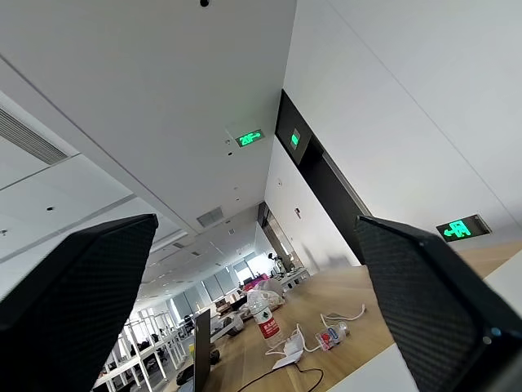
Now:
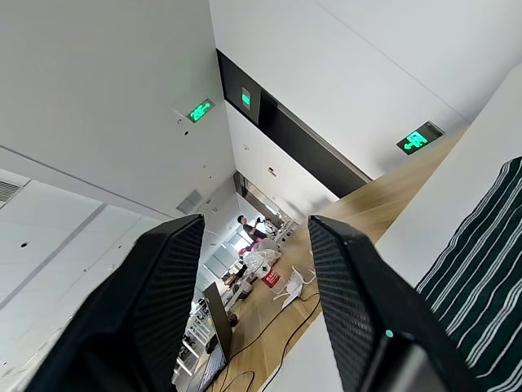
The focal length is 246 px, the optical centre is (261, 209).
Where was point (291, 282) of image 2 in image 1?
[291, 343]
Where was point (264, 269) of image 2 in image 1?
[265, 315]
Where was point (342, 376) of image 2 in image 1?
on the gripper
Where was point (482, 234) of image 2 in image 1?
out of view
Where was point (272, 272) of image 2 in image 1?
[272, 321]
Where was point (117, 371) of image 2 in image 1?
on the gripper
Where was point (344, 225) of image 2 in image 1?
on the gripper
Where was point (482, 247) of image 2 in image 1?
out of view
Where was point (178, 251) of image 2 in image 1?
on the gripper
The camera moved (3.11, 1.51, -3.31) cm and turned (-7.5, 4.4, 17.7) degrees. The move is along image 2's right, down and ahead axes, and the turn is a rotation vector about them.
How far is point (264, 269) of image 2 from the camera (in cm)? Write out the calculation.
Same point in image 1: (265, 315)
Lens distortion: small
With the camera's turn undone = (265, 315) rotated by (7.5, -4.4, -17.7) degrees = (272, 276)
Shift in x = 272 - 264 = 8 px, too small to triangulate
Depth ~ 94.2 cm
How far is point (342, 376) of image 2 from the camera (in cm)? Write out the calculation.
Same point in image 1: it moves with the camera, so can't triangulate
Depth ~ 7.1 cm
